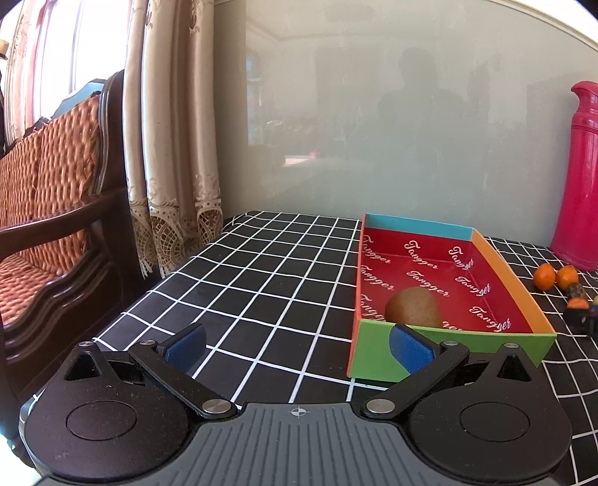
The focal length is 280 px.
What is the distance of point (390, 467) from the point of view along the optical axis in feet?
0.13

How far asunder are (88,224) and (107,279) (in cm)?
15.8

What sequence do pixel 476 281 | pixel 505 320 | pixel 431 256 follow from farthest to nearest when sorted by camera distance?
pixel 431 256 → pixel 476 281 → pixel 505 320

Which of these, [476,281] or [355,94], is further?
[355,94]

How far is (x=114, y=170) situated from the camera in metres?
0.54

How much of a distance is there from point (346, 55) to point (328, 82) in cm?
7.2

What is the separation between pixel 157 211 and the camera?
0.51 meters

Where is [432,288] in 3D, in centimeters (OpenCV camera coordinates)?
(15.9, 3.5, 30.4)

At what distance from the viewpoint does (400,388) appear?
0.07 m

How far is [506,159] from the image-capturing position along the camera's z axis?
42.3 centimetres

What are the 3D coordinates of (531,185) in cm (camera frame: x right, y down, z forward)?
(49.0, -15.4, 42.1)

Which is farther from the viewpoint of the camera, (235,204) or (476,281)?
(235,204)

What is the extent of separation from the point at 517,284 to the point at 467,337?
12.3cm

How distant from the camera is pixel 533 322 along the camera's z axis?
0.561ft

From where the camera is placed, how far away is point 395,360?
0.17 m

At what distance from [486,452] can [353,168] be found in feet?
1.81

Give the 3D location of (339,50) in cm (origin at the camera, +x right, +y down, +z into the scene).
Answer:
(8.1, -41.4, 43.8)

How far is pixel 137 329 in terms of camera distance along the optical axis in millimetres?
233

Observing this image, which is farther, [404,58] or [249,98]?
[249,98]

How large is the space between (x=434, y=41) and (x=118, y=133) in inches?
28.54

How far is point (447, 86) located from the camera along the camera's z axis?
0.41 m

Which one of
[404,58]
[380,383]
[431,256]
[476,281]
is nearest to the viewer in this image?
[380,383]

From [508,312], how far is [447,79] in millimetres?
446
